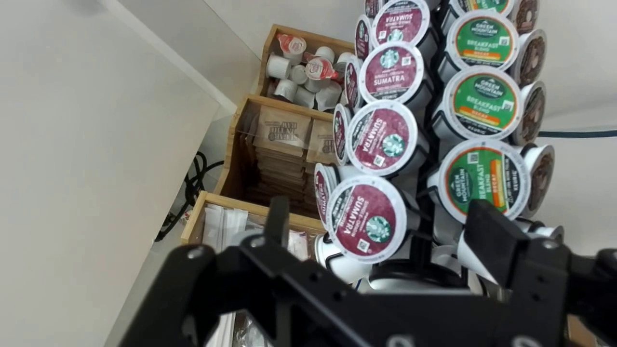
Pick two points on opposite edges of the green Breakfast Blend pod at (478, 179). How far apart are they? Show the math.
Actual size ≈ 4.9 cm
Edges: (437, 182), (529, 176)
Size in pixels = √((529 - 437)² + (182 - 176)²) = 92 px
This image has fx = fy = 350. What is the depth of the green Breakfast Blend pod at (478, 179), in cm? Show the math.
Depth = focal length · actual size / size in pixels = 350 · 4.9 / 92 = 18.6 cm
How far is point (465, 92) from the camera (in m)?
0.215
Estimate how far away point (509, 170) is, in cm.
19.6
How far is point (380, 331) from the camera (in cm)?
7.2
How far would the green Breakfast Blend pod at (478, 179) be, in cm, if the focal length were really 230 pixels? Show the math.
Depth = focal length · actual size / size in pixels = 230 · 4.9 / 92 = 12.2 cm
